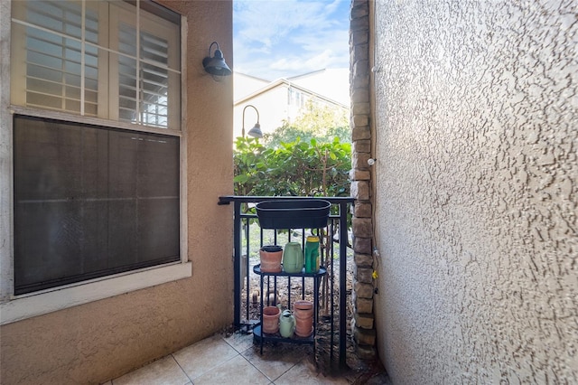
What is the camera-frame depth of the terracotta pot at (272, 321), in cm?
172.7
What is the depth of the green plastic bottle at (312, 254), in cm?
164.7
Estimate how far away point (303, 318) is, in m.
1.698
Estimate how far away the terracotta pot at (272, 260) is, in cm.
167.4
